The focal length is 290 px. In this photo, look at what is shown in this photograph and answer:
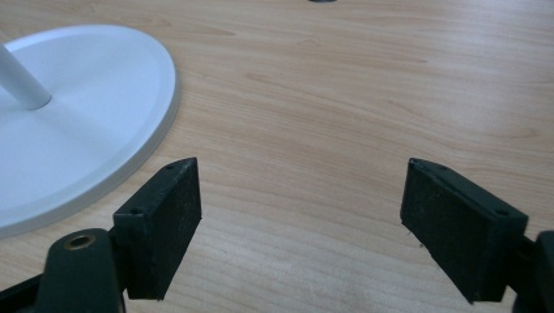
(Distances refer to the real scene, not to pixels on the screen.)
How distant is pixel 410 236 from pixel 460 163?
2.56 inches

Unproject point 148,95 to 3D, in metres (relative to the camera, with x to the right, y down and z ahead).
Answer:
(-0.097, -0.046, 0.215)

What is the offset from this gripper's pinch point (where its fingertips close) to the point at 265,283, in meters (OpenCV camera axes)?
(-0.014, 0.059, 0.034)

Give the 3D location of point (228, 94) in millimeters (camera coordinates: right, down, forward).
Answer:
(-39, -50, 228)

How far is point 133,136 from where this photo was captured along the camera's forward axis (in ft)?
0.634

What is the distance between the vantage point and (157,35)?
11.01 inches

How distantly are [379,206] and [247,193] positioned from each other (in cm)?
8.0

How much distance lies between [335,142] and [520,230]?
13.6 cm

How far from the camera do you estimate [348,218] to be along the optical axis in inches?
6.49

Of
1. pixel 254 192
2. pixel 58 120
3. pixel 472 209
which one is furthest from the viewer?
pixel 58 120

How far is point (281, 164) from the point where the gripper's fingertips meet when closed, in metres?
0.075

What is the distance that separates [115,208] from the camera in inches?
6.88

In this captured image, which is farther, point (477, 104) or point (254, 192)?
point (477, 104)

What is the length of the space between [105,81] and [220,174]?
0.130 meters

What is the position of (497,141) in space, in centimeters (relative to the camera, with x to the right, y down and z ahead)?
(15.0, -1.0, 19.1)

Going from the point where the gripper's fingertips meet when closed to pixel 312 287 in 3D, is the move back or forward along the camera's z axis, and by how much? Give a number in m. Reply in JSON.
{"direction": "forward", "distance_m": 0.032}

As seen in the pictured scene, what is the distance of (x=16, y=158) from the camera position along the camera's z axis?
0.614 ft

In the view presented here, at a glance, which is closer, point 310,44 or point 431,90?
point 431,90

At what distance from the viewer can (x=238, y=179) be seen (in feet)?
0.599

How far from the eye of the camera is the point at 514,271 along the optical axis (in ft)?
0.212

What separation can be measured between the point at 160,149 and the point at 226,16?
0.173m

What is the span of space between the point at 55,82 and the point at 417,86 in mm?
291

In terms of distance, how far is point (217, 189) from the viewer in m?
0.179

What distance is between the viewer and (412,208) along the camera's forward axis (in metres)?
0.092

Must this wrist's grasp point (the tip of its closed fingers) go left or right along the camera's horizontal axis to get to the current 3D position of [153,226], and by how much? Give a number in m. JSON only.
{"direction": "left", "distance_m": 0.038}

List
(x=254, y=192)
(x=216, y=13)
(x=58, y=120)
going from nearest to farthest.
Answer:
(x=254, y=192) → (x=58, y=120) → (x=216, y=13)
